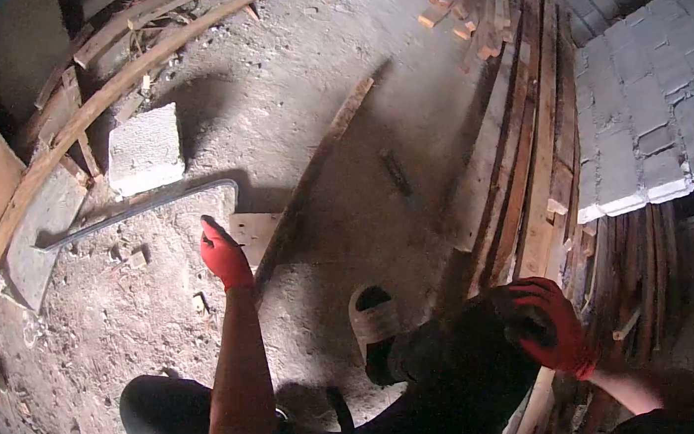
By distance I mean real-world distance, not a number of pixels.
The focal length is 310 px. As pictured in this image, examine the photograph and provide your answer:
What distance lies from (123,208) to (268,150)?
1.362ft

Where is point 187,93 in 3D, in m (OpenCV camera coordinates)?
(-0.463, -0.340, 0.720)

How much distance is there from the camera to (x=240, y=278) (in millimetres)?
456

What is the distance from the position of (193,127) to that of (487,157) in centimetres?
90.6

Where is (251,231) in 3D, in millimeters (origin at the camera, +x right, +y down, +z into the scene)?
(-218, 33, 670)

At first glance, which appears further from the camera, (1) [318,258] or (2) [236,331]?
(1) [318,258]

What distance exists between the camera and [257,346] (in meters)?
0.408

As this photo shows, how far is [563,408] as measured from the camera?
0.809m

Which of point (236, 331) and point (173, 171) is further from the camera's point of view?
point (173, 171)

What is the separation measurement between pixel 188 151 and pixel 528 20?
6.064ft

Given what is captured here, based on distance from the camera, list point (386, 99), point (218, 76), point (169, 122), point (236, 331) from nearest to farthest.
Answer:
point (236, 331) < point (169, 122) < point (218, 76) < point (386, 99)

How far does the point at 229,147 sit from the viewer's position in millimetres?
740

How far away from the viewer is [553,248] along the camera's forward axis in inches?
36.96

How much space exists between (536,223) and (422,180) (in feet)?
1.252

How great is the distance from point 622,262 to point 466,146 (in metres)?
0.977

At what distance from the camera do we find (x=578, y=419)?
0.813m

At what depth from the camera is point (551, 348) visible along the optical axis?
10.64 inches

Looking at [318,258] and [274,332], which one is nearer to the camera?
[274,332]

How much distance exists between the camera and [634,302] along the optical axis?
77.8 centimetres

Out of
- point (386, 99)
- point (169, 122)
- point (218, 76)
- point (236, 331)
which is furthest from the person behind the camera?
point (386, 99)

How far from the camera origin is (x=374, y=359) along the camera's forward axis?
2.273 feet

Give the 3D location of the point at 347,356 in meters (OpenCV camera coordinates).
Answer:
(-0.008, 0.345, 0.701)

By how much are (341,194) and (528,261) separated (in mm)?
558
